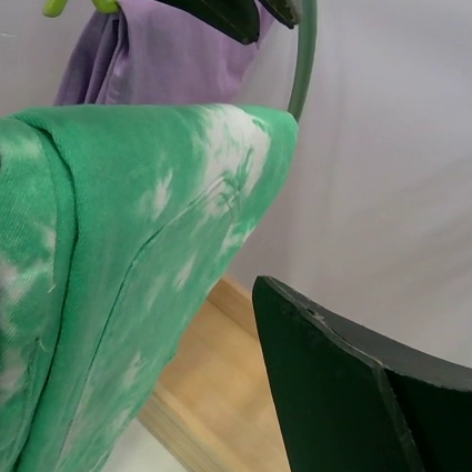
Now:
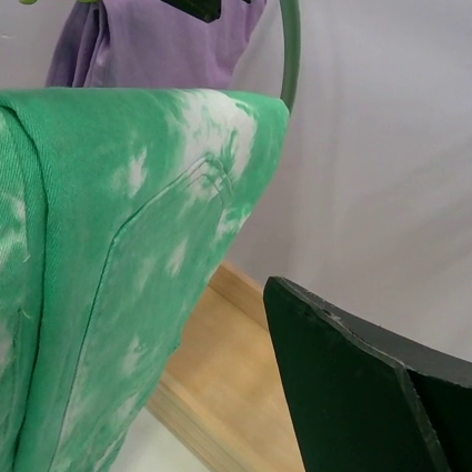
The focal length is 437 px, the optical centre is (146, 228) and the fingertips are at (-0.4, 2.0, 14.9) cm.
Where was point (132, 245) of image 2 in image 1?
[147, 266]
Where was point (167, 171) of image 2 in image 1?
[188, 192]
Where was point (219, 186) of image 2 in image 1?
[231, 202]
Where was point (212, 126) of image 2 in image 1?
[232, 144]
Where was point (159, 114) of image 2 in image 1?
[185, 134]
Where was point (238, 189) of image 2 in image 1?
[246, 204]
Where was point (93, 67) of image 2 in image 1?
[110, 77]
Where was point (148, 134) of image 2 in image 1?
[174, 156]
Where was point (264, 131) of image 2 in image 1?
[276, 147]
